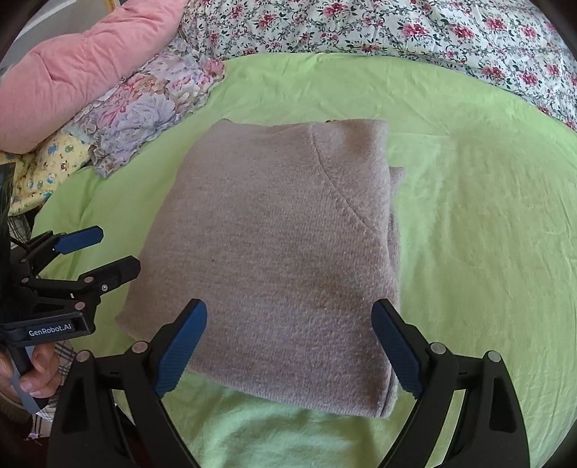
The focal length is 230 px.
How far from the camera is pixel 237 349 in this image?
0.132m

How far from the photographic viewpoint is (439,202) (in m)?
0.217

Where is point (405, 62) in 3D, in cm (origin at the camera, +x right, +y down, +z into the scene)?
(24.1, -35.9, 32.3)

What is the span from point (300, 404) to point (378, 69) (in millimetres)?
537

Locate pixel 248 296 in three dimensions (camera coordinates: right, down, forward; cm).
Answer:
(-2.7, 4.1, 14.6)

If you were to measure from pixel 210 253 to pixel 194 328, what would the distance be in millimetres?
78

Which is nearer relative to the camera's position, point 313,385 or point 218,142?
point 313,385

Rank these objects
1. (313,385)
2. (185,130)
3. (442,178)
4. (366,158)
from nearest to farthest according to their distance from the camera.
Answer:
(313,385), (366,158), (442,178), (185,130)

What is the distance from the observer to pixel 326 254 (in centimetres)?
14.7

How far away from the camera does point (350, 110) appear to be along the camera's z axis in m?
0.351

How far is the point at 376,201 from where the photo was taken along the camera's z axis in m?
0.163

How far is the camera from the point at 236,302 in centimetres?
14.6

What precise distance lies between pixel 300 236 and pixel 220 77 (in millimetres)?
587

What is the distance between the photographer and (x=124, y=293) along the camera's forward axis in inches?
8.43

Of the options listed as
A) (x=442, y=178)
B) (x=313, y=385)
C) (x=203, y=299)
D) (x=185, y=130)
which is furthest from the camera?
(x=185, y=130)

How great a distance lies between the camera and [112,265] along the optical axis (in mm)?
129

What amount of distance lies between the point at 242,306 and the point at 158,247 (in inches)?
3.73

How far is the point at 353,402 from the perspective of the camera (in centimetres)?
10.5

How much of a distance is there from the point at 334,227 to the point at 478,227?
17.1cm

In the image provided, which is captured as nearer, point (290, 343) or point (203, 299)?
point (290, 343)

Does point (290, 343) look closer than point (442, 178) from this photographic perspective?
Yes

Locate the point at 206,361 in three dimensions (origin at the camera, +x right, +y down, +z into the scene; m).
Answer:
(-0.056, 0.086, 0.129)

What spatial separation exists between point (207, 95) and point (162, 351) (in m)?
0.635
